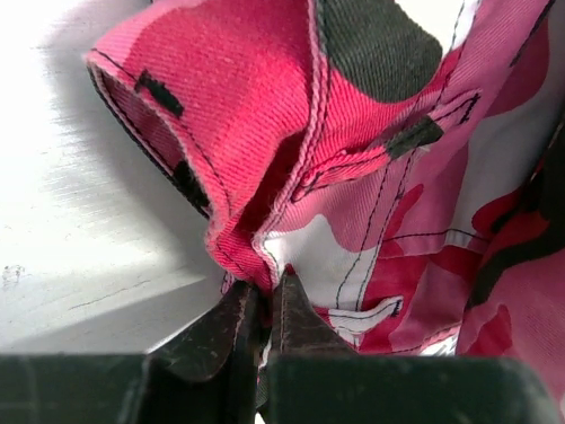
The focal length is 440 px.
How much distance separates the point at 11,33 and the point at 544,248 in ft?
0.428

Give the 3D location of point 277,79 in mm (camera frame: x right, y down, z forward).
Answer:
(-1, -21, 70)

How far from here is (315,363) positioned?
0.033m

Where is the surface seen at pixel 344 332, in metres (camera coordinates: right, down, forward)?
(0.022, 0.042, 0.152)

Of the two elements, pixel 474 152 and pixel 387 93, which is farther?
pixel 474 152

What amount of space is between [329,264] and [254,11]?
8.1 centimetres

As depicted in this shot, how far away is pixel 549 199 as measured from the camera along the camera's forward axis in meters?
0.120

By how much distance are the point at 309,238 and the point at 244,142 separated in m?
0.055

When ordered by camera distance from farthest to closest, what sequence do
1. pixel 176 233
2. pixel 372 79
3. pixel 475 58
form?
pixel 176 233
pixel 475 58
pixel 372 79

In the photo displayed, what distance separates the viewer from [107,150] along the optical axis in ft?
0.319

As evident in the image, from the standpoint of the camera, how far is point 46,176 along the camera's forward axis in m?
0.090

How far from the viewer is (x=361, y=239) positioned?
0.425ft

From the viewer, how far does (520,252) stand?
127mm

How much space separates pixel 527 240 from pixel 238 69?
3.96 inches

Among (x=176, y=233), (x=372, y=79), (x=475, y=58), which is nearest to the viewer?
(x=372, y=79)

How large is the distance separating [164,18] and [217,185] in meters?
0.026

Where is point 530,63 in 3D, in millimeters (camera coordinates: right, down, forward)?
(64, -38, 115)

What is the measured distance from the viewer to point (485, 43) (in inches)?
3.90

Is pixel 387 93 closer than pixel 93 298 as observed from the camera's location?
Yes

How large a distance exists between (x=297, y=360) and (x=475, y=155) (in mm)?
118

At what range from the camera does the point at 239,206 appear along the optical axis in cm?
8.3

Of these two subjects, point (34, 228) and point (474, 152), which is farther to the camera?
point (474, 152)

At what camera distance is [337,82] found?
0.075 metres
